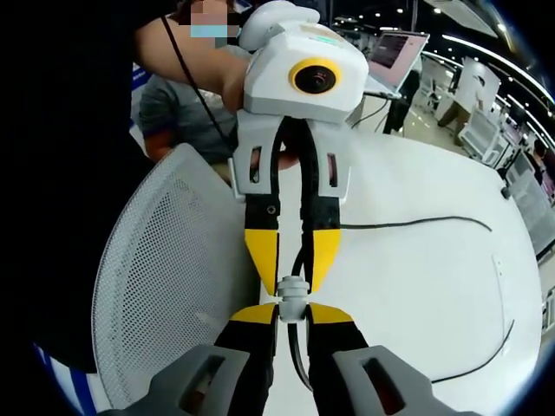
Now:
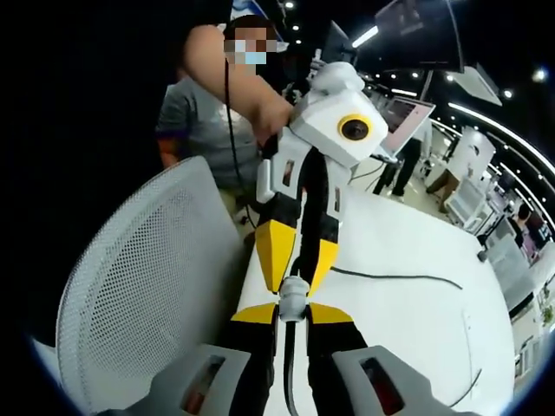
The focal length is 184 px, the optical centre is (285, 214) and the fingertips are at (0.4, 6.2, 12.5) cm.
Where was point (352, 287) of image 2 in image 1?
[376, 241]
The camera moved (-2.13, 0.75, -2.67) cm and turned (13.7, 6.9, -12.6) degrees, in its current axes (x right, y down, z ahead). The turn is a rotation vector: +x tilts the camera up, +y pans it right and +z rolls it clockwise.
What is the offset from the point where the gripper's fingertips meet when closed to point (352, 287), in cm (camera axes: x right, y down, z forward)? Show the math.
Same point in image 1: (376, 241)
Lens distortion: too large to triangulate
Depth ≈ 30.4 cm
Right of the camera ≈ 12.4 cm
Down from the camera ≈ 13.4 cm
Offset = (right, down, depth) − fingertips = (12.4, 13.4, 30.4) − (0.4, 6.2, 12.5) = (12.0, 7.2, 17.9) cm
Between the fingers? no
